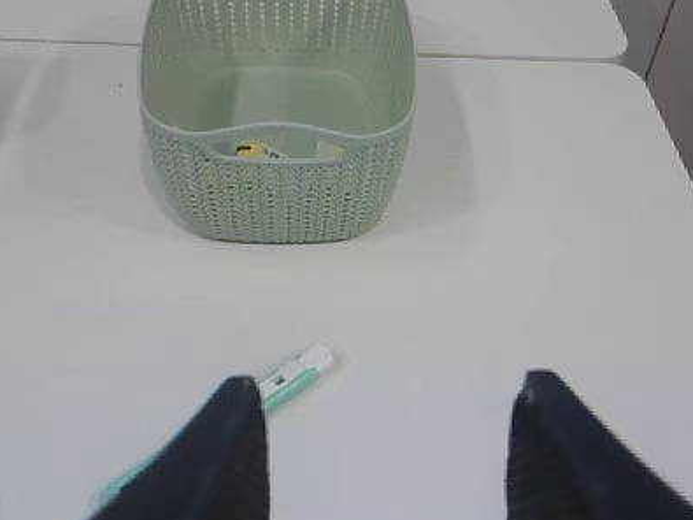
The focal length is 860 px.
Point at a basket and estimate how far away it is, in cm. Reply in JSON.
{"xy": [278, 71], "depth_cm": 62.9}
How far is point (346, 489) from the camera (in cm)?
39.8
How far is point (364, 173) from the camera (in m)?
0.46
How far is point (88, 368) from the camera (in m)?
0.43
